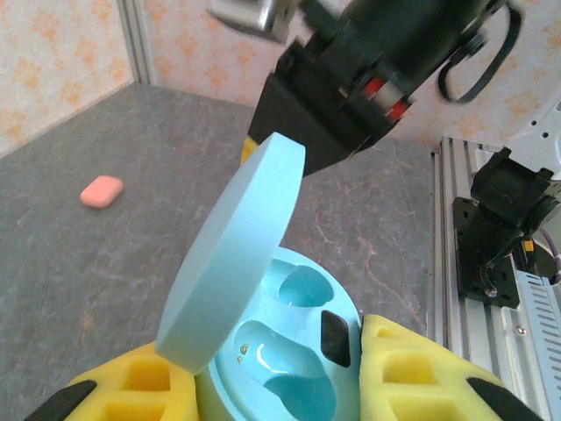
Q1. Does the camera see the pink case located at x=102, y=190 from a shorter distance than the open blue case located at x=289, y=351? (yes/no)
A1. No

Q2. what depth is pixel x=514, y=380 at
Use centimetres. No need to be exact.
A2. The estimated depth of pixel x=514, y=380 from the camera is 36 centimetres.

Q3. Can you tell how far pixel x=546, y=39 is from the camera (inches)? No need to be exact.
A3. The estimated depth of pixel x=546, y=39 from the camera is 22 inches.

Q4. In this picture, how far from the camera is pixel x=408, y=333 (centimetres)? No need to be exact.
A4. The distance between the lens and pixel x=408, y=333 is 8 centimetres.

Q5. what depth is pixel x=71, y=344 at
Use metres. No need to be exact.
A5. The z-distance from the camera to pixel x=71, y=344 is 0.35 metres.

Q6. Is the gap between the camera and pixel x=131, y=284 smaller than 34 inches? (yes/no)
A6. Yes

